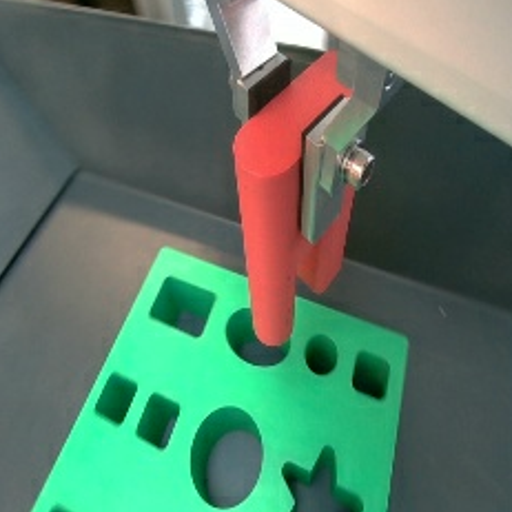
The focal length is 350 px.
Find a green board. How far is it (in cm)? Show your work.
Pixel: (185, 373)
Opposite edges: (89, 397), (384, 506)
Apparent size = sqrt((384 - 89)^2 + (506 - 397)^2) = 314 px
Physical size: about 23.1 cm
Depth = focal length * physical size / apparent size = 350 * 23.1 / 314 = 25.7 cm
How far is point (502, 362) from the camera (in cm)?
32.1
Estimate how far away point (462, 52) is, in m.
0.066
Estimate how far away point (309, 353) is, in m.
0.303
